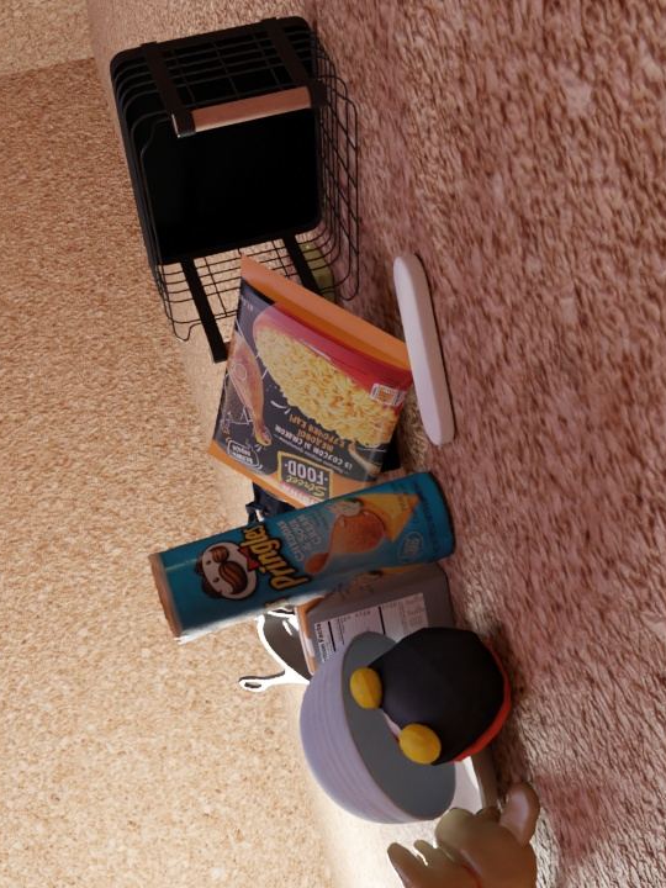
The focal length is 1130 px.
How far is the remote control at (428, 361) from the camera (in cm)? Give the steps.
Edges: (405, 253), (442, 444)
Real span across the view ~ 13.7 cm
Apparent span = sqrt((442 - 405)**2 + (444 - 253)**2) = 195 px
Distance from the camera = focal length * real span / apparent span = 1130 * 13.7 / 195 = 79.4 cm
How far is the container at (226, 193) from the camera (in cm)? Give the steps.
Edges: (154, 41), (222, 362)
Real span across the view ~ 26.1 cm
Apparent span = sqrt((222 - 154)**2 + (362 - 41)**2) = 328 px
Distance from the camera = focal length * real span / apparent span = 1130 * 26.1 / 328 = 89.9 cm
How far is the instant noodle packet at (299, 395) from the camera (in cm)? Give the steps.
Edges: (333, 303), (264, 488)
Real span across the view ~ 16.0 cm
Apparent span = sqrt((333 - 264)**2 + (488 - 303)**2) = 197 px
Distance from the camera = focal length * real span / apparent span = 1130 * 16.0 / 197 = 91.8 cm
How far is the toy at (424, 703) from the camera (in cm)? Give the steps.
Edges: (395, 643), (488, 744)
Real span across the view ~ 10.1 cm
Apparent span = sqrt((488 - 395)**2 + (744 - 643)**2) = 137 px
Distance from the camera = focal length * real span / apparent span = 1130 * 10.1 / 137 = 83.3 cm
